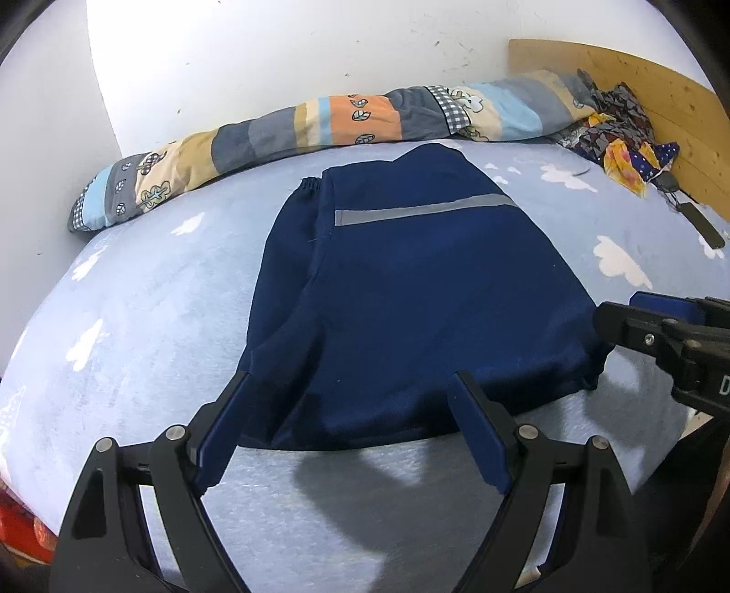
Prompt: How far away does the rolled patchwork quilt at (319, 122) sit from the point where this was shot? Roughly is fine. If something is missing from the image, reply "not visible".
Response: approx. 23 inches

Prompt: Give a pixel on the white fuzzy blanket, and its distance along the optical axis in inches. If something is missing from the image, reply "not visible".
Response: not visible

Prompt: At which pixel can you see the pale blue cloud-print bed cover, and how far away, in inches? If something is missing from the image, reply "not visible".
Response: (136, 297), 12 inches

